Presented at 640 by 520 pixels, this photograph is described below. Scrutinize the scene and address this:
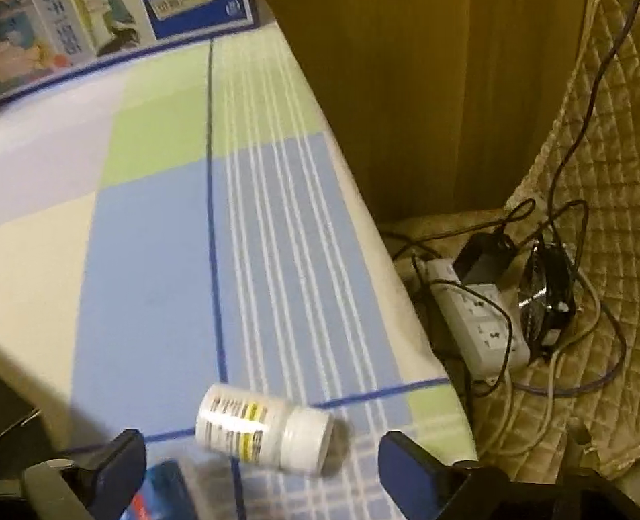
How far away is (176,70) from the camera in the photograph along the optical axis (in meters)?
0.393

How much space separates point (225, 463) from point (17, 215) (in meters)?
0.234

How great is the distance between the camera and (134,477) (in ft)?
0.354

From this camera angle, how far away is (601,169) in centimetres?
57.6

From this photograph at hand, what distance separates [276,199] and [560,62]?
612 mm

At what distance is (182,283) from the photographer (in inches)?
9.83

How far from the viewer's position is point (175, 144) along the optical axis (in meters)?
0.325

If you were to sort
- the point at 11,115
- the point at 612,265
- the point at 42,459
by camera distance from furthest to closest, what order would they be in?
the point at 612,265
the point at 11,115
the point at 42,459

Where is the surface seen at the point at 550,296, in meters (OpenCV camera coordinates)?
(0.245, 0.033, 0.493)

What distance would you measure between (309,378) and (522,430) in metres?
0.387

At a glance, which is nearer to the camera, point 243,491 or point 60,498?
point 60,498

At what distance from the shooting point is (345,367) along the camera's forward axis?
8.39 inches

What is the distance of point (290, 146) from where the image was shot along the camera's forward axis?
0.310 metres

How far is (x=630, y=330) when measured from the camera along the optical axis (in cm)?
55.8

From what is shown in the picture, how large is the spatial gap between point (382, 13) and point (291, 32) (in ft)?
0.370

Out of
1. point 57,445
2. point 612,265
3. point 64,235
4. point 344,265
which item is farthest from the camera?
point 612,265

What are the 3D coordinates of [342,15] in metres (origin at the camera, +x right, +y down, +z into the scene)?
(0.033, -0.289, 0.546)

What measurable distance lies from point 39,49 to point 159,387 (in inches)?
14.33

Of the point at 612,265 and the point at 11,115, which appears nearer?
the point at 11,115

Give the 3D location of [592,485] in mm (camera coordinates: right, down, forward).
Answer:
(52, 39, 76)

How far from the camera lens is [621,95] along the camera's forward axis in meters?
0.504

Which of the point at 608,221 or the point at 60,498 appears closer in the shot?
the point at 60,498

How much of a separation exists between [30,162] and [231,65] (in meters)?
0.178
